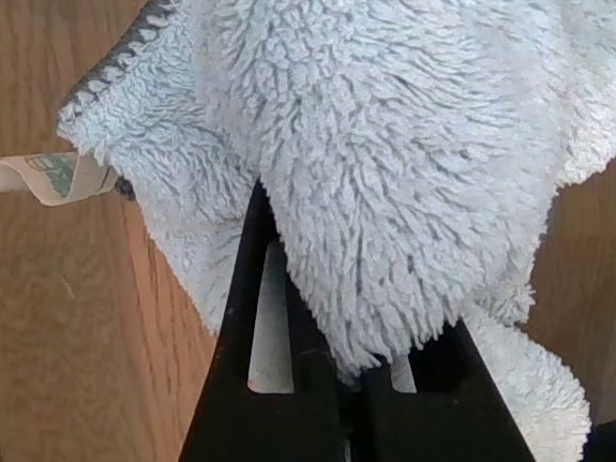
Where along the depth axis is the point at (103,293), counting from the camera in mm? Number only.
521
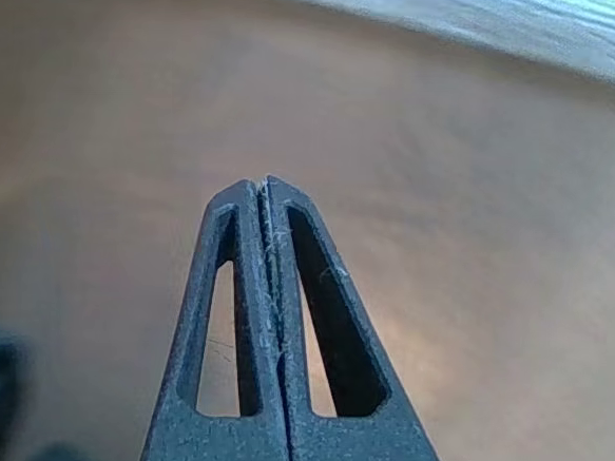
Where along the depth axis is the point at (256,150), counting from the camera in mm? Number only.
488
